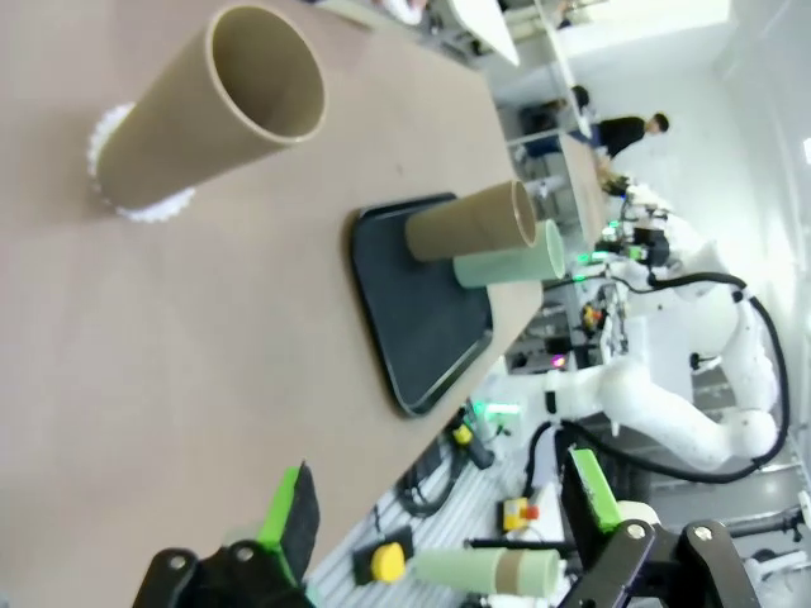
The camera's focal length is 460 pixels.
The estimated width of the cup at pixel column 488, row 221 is 3 in.
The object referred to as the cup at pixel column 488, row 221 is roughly 7 in long.
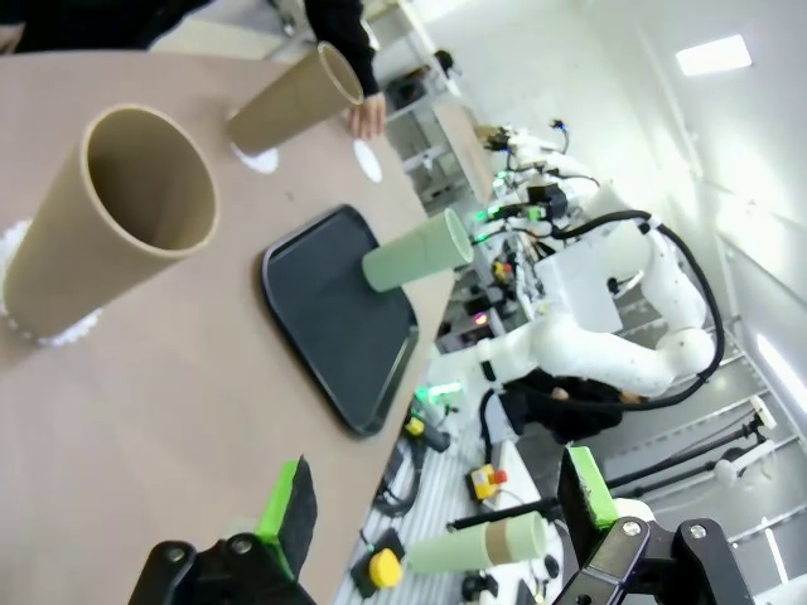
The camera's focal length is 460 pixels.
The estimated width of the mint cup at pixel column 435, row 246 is 3 in.
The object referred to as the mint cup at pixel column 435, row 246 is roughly 7 in long.
